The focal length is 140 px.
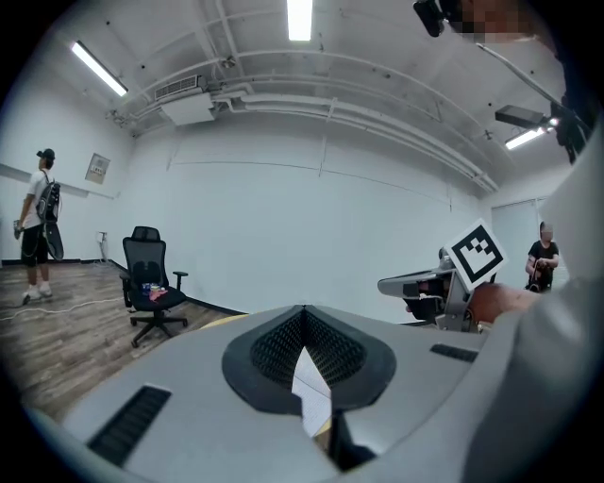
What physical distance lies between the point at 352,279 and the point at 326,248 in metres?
0.550

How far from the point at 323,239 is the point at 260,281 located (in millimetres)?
980

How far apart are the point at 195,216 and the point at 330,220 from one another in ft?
6.253

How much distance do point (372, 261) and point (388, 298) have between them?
0.626 m

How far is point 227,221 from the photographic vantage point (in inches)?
70.03

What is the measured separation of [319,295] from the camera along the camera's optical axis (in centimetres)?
176.1

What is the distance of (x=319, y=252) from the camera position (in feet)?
5.858

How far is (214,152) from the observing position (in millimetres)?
1828

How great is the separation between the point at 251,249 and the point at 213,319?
3.409ft

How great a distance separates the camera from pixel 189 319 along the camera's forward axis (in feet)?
4.319

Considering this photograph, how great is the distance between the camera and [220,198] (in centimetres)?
179.2

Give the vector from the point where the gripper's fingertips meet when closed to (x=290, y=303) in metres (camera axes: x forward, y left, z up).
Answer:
(1.640, 0.159, -0.786)

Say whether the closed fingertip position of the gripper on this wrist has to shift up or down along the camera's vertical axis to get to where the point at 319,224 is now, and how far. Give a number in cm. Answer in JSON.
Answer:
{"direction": "up", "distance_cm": 23.0}

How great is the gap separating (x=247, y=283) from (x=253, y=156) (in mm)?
1788

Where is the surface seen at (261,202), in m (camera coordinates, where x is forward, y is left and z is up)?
(1.802, 0.524, 0.480)

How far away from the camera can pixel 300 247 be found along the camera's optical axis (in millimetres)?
1783

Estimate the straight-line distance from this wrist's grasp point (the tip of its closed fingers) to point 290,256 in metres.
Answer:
1.680

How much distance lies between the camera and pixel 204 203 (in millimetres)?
1783

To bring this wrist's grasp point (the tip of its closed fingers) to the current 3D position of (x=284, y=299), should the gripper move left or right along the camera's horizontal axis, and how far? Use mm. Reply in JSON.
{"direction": "left", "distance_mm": 231}

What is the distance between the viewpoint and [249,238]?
1.774 meters

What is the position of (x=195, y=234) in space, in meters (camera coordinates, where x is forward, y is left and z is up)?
(1.758, 1.509, 0.062)

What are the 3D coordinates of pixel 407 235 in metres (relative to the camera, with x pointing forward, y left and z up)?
(1.831, -1.561, 0.050)
